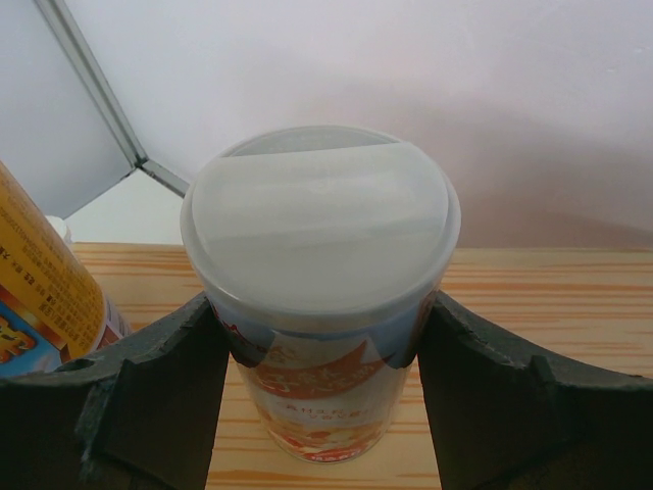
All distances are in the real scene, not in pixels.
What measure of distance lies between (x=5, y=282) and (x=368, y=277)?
100 mm

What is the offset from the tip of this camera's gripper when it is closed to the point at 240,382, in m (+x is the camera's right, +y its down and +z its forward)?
(-0.041, 0.049, 0.042)

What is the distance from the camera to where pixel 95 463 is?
0.197 feet

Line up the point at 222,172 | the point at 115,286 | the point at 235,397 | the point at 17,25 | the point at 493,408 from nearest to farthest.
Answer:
the point at 493,408
the point at 222,172
the point at 235,397
the point at 115,286
the point at 17,25

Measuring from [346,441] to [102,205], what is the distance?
0.71 meters

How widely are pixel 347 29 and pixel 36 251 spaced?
0.27 m

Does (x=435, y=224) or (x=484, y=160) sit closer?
(x=435, y=224)

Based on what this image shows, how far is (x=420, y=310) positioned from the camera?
91mm

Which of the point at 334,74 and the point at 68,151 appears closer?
the point at 334,74

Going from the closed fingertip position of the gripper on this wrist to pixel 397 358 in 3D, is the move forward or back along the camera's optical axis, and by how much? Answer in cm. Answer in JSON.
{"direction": "back", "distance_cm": 4.7}

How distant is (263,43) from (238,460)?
338mm

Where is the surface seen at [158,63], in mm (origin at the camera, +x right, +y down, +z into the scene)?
(-220, -233, 508)

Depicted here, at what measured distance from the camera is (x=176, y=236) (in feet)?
2.14

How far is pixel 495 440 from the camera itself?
0.08 meters

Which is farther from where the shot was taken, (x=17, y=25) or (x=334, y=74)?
(x=17, y=25)

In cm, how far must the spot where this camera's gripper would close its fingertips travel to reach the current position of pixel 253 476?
8.8

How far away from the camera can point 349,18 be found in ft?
0.96

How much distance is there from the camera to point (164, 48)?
1.559 feet

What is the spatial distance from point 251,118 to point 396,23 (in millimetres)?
230

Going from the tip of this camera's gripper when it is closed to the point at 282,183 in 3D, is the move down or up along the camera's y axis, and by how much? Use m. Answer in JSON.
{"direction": "up", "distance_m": 0.032}

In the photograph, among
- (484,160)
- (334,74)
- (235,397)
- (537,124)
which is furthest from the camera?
(334,74)

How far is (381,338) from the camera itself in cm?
8.8

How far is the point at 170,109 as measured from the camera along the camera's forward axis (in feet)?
1.88

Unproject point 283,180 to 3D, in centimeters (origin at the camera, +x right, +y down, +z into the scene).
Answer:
(-1.1, -1.6, 9.6)

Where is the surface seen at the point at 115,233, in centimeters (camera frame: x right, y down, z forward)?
(-35.6, -1.9, 65.9)

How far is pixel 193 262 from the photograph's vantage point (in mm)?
84

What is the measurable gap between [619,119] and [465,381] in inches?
8.58
